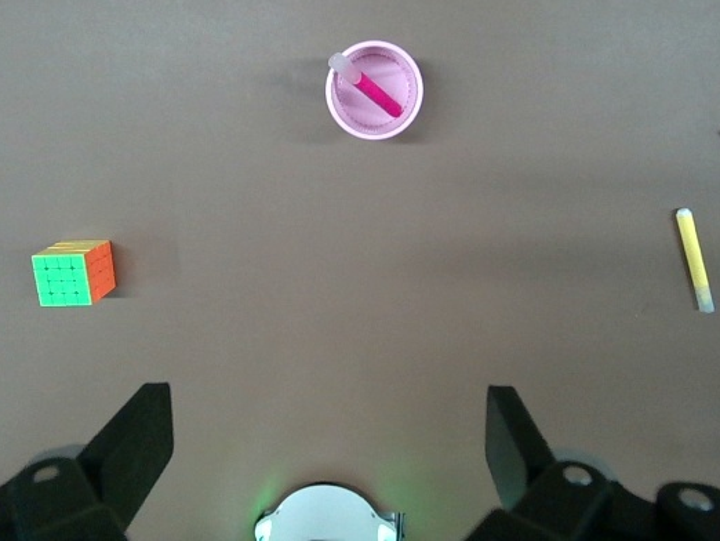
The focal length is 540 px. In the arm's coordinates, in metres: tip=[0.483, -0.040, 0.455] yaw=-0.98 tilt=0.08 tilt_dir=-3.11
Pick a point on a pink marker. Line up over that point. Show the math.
Pink marker: at (338, 61)
Spot straight below the gripper: (370, 207)
Offset right in the image ~ -0.022 m
Offset up in the image ~ 0.148 m
Image right, in the arm's axes = (cos(yaw), sin(yaw)) = (cos(-0.98), sin(-0.98)) = (0.557, -0.830)
Image up, in the arm's axes = (-sin(yaw), cos(yaw)) = (0.830, 0.557)
Move = offset right * image right + offset up * image up = -0.022 * (0.557, -0.830) + 0.148 * (0.830, 0.557) = (0.111, 0.101) m
Target = tip + move = (0.483, -0.040) + (0.111, 0.101) = (0.594, 0.061) m
Distance to move = sqrt(0.111**2 + 0.101**2) = 0.150 m
Lined up before the move (within 0.02 m)? 0.150 >= 0.02, so no
